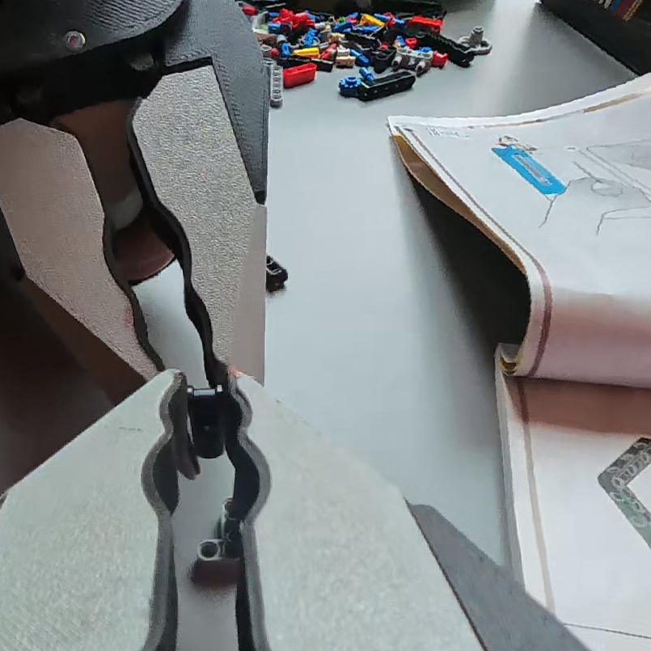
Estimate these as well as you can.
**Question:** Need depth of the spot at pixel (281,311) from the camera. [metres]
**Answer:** 0.287 metres

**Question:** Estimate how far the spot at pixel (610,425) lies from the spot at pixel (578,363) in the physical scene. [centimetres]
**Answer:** 2.8 centimetres

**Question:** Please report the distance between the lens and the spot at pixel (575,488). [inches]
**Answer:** 8.9 inches

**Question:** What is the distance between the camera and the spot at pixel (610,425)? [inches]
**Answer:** 9.9 inches

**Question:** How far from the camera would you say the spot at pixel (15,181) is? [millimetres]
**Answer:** 161 millimetres

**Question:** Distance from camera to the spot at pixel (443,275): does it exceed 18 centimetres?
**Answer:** yes

